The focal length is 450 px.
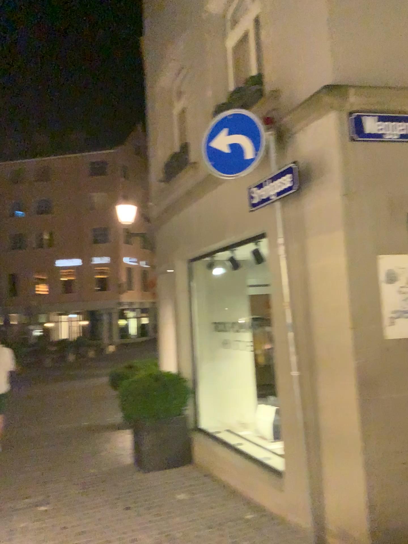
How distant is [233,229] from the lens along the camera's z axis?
15.5ft

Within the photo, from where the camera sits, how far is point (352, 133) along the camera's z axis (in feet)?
10.4

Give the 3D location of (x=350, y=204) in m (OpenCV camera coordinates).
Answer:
(1.01, -0.43, 3.12)

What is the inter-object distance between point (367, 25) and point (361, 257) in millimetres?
1815

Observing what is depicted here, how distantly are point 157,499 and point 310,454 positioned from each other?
1.79 metres

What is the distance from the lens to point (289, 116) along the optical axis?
3545 millimetres

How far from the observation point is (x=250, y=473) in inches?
173

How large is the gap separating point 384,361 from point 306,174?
143 cm

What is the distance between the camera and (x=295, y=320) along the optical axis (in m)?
3.35

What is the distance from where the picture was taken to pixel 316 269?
11.0 feet

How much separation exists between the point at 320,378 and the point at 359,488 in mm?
752

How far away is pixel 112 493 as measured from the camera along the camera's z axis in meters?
4.61

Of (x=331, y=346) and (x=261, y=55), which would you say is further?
(x=261, y=55)

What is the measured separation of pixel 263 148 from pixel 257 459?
2.97 meters

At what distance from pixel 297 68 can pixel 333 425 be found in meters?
2.80

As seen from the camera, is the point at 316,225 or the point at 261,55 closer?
the point at 316,225

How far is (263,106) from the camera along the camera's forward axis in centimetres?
414

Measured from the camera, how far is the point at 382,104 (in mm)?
3133

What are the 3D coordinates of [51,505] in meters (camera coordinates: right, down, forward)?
(-1.47, 2.31, 4.39)

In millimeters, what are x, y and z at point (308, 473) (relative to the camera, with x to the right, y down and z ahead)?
(790, 1563, 3416)
